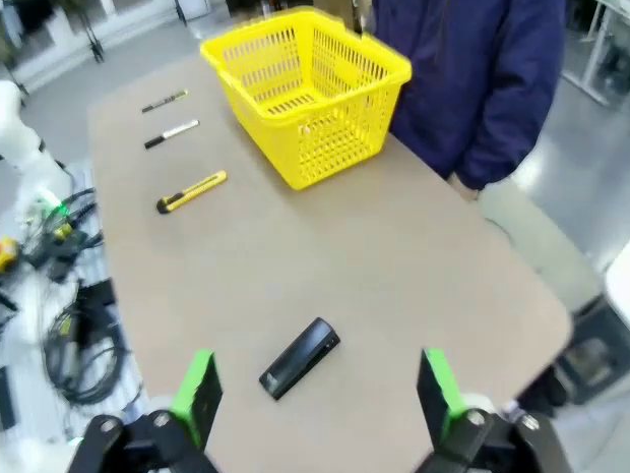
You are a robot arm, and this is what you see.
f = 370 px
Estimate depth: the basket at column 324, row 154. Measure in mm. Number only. 588
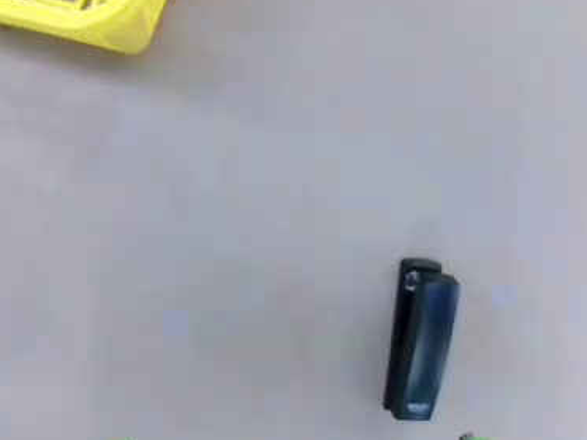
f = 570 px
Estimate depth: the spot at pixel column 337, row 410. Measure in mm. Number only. 426
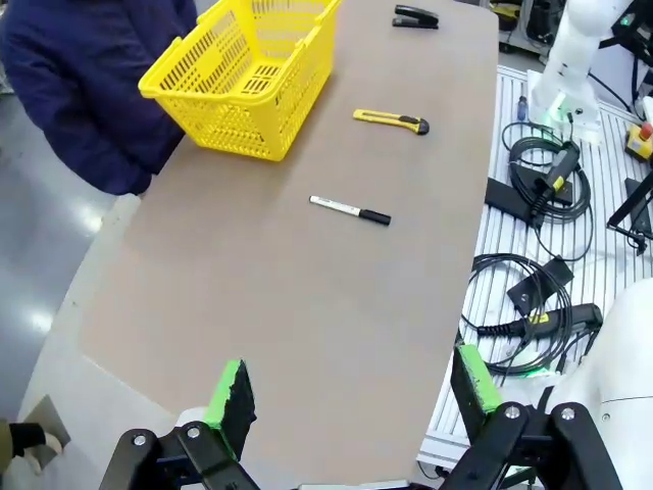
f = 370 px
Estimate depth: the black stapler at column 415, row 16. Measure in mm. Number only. 774
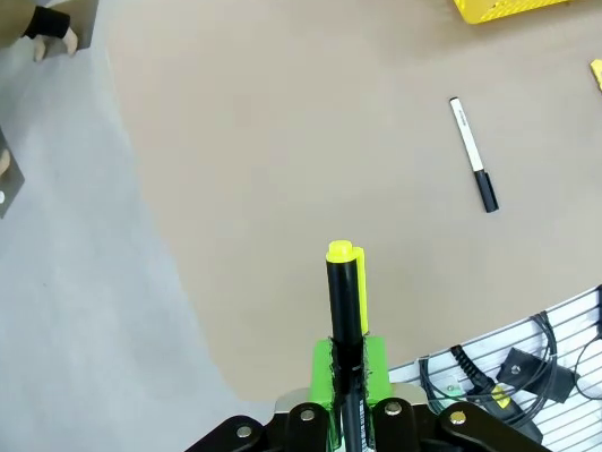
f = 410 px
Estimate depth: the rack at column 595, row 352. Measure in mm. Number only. 547
